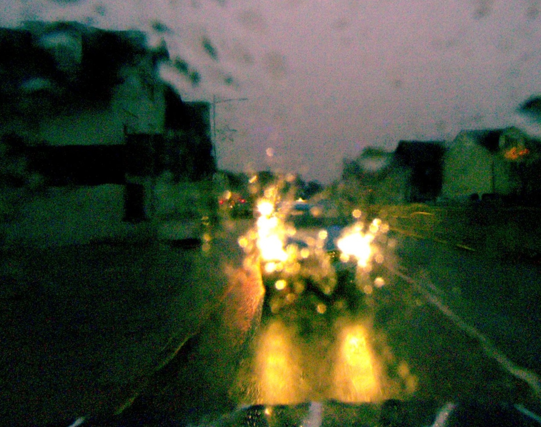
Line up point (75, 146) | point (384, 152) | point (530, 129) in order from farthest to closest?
point (384, 152) → point (530, 129) → point (75, 146)

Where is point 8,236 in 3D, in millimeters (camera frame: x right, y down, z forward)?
(-8803, 775, 14778)

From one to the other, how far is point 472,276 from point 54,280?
28.8 feet

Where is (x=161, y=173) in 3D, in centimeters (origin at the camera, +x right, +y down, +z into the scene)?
(-365, -140, 1429)

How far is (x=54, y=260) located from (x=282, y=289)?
27.3 feet

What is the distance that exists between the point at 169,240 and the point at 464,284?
10.5m

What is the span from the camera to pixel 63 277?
9348 mm

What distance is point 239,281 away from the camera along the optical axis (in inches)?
349

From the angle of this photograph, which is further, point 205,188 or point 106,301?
point 205,188

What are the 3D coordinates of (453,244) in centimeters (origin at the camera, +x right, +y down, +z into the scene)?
(617, 103, 1256)

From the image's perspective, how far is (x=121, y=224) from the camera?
14.8 m

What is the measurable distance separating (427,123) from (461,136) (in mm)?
17885

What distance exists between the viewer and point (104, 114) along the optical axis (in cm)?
1768

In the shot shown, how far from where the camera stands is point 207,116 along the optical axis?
128 feet

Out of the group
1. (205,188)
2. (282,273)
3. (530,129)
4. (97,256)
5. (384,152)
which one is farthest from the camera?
(384,152)

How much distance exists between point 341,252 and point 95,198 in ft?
36.1

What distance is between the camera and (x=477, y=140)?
42.5 m

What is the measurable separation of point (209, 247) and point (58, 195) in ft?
17.7

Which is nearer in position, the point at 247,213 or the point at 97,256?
the point at 97,256

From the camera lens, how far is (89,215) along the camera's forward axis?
14.7m

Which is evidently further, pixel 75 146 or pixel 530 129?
pixel 530 129

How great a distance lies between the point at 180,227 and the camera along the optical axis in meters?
14.7

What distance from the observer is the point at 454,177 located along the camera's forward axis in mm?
47790
